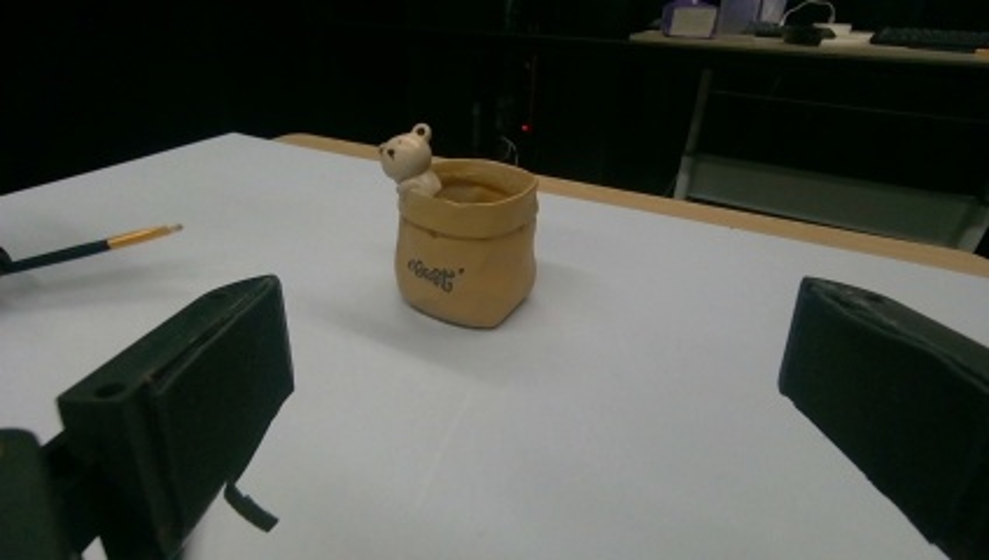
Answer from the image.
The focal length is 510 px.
Query: how wide the tan pot is (inches)? No need to be exact. Digits only.
Result: 3
Query: distance camera the tan pot
[inches] No need to be exact. Digits only.
Result: 10
